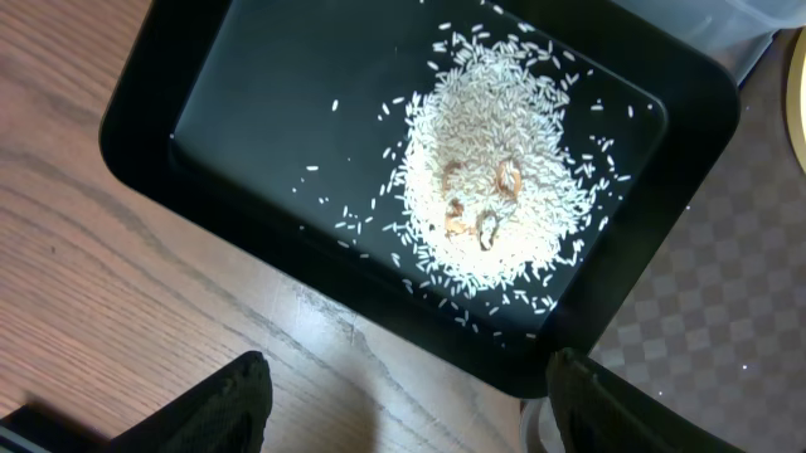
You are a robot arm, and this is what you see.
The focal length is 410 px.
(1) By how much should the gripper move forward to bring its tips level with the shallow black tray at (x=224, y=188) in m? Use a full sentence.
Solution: Along the gripper's pointing direction, the shallow black tray at (x=224, y=188) lies ahead of the fingertips by 0.160m.
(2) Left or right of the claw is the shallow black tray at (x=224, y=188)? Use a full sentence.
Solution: Compared with the jaws, the shallow black tray at (x=224, y=188) is off to the left.
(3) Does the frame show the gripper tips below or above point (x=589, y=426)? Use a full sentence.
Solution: In the frame, the gripper tips are above point (x=589, y=426).
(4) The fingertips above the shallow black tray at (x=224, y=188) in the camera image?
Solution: No.
